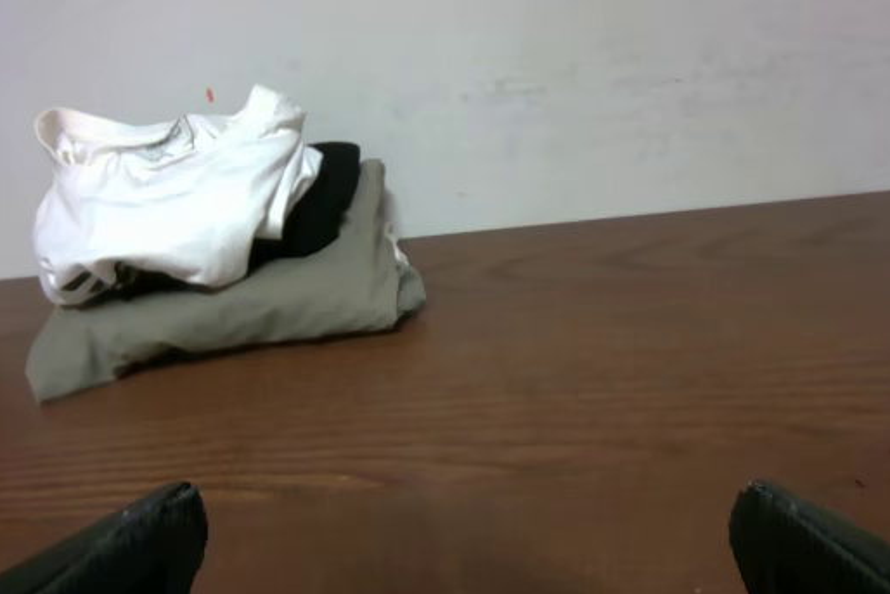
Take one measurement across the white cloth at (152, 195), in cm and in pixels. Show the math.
Real span ≈ 19.7 cm
Edges: (38, 209), (313, 177)
Span in pixels = sqrt((313 - 38)^2 + (209 - 177)^2) = 277 px
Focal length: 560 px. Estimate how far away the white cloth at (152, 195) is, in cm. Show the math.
Depth = focal length * real span / span in pixels = 560 * 19.7 / 277 = 39.8 cm
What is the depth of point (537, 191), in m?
0.607
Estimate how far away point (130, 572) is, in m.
0.075
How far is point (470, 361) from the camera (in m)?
0.418
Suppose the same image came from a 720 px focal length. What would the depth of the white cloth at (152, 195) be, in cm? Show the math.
Depth = focal length * real span / span in pixels = 720 * 19.7 / 277 = 51.2 cm
